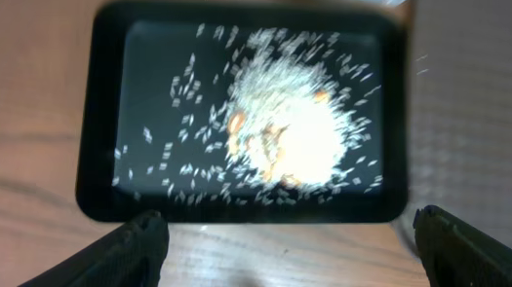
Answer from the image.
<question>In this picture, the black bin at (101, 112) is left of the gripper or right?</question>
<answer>left</answer>
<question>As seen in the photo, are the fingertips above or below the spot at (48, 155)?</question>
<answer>below</answer>
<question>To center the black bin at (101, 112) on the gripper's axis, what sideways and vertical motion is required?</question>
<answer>left 16.0 centimeters, down 4.7 centimeters</answer>
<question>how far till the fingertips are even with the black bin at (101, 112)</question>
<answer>17.2 centimeters</answer>
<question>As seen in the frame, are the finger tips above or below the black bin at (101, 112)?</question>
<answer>below</answer>
